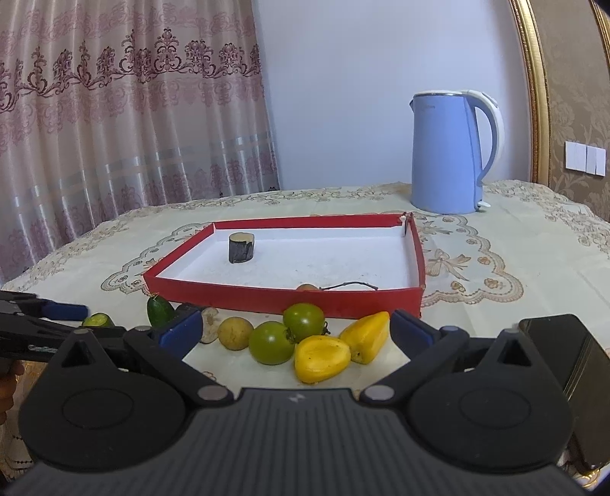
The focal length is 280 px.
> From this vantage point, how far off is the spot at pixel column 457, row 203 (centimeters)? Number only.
46.5
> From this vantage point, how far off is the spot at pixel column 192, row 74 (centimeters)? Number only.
103.5
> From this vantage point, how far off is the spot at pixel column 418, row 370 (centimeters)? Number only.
6.3
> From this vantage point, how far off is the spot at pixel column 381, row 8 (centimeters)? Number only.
85.2
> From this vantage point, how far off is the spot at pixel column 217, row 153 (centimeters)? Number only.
127.5
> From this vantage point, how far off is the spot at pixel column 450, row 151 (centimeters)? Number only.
44.0
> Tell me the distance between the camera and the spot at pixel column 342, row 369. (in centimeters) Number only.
18.3
